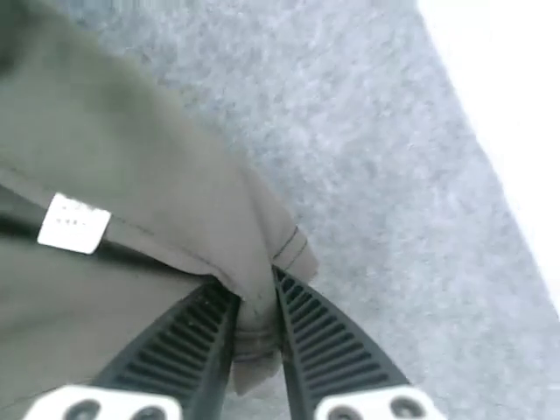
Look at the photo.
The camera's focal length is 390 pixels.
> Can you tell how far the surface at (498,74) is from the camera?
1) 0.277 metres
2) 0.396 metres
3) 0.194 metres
1) 0.277 metres
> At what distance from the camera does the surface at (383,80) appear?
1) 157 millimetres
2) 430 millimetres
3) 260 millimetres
3) 260 millimetres
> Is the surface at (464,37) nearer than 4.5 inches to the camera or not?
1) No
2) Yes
1) No
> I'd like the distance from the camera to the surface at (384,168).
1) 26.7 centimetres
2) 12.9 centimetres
1) 26.7 centimetres
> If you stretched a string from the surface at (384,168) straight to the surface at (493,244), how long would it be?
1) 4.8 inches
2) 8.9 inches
1) 4.8 inches
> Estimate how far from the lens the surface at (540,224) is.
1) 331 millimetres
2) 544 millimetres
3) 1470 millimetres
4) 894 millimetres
1) 331 millimetres
